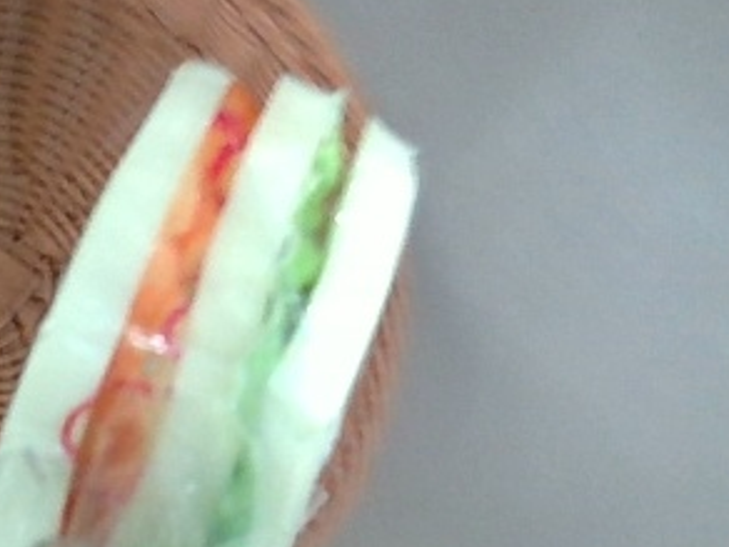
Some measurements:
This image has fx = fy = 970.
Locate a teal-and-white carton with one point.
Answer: I can't find the teal-and-white carton in this picture.
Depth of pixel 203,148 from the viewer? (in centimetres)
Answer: It's about 14.2 centimetres away.
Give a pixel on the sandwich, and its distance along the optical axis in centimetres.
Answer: 193,448, 12.5 centimetres
